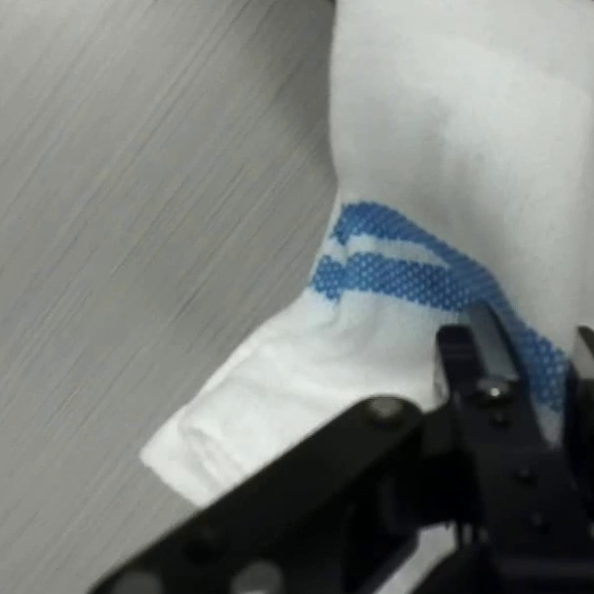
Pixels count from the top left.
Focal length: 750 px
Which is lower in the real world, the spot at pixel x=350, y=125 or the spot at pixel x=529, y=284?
the spot at pixel x=350, y=125
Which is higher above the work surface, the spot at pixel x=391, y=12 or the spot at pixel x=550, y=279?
the spot at pixel x=550, y=279
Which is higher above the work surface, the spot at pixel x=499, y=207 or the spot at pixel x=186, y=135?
the spot at pixel x=499, y=207
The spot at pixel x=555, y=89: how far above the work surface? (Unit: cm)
16.9 cm
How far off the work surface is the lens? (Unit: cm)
33.0 cm
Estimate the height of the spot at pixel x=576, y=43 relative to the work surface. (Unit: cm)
16.3 cm
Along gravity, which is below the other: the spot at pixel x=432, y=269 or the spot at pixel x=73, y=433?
the spot at pixel x=73, y=433
